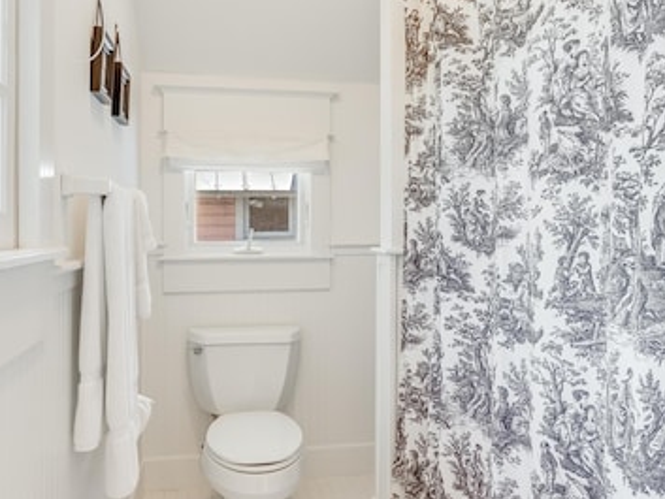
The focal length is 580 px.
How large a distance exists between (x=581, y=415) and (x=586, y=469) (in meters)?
0.10

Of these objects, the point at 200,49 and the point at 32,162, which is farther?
the point at 200,49

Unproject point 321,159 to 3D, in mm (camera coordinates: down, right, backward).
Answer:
(-403, -52, -2648)

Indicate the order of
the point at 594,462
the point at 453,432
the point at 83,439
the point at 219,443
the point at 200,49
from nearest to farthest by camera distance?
1. the point at 594,462
2. the point at 83,439
3. the point at 453,432
4. the point at 219,443
5. the point at 200,49

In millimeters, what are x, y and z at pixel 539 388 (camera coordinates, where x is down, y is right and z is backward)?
(288, 426, -1190)

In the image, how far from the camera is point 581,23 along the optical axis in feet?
3.55

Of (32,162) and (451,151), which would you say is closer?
(32,162)

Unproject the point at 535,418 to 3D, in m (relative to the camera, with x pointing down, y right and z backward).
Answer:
(0.36, 0.42, -1.21)

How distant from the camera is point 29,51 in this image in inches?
43.6

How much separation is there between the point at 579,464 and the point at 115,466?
3.22 feet

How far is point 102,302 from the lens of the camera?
133 centimetres

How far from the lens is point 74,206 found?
1.41 metres

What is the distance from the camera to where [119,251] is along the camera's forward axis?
1.29 m

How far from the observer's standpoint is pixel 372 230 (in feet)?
9.03

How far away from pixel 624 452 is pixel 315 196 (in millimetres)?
1938

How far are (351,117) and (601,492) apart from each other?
2.04 metres

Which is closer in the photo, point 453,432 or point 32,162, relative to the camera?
point 32,162

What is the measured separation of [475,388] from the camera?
4.95 feet

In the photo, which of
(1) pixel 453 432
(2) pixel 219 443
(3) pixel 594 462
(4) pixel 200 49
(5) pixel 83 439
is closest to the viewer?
(3) pixel 594 462

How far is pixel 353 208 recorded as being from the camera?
273 cm

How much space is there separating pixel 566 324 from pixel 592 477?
0.28 metres

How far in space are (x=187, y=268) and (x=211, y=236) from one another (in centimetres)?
20

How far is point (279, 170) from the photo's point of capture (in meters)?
2.70
